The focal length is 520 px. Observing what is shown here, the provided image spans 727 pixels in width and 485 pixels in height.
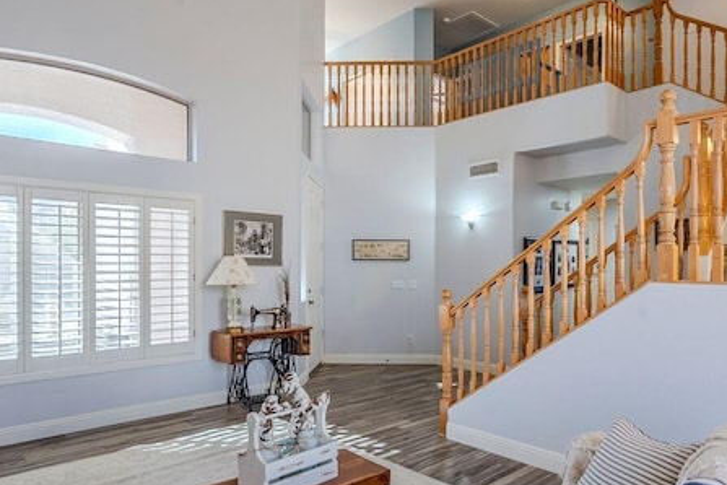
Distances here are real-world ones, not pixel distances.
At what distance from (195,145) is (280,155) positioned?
0.89 m

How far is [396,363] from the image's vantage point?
7025 millimetres

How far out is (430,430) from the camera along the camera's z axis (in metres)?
4.20

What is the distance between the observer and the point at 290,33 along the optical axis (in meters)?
5.72

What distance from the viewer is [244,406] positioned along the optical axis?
197 inches

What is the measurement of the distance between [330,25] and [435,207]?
438 cm

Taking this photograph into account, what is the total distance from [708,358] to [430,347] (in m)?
4.58

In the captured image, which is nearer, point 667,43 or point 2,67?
point 2,67

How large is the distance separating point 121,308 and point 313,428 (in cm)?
306

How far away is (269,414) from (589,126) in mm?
4783

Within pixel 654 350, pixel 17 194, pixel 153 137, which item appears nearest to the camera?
pixel 654 350

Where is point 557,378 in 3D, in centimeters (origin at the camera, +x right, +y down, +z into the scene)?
(128, 89, 328)

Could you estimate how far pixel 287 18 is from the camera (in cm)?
569

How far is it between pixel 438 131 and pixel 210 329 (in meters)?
4.01

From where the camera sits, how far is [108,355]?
448 centimetres

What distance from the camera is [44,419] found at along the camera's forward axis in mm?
4179

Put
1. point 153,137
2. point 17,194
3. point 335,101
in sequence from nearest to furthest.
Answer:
point 17,194, point 153,137, point 335,101

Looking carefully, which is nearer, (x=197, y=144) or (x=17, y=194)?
(x=17, y=194)

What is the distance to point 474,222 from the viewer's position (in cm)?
663

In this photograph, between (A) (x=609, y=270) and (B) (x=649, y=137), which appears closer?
(B) (x=649, y=137)

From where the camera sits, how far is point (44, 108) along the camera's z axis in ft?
14.2

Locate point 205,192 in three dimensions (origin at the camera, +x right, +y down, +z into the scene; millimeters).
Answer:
(-1467, -458, 5052)

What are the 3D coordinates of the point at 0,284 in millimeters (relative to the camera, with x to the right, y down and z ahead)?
(-2627, 312, 4000)
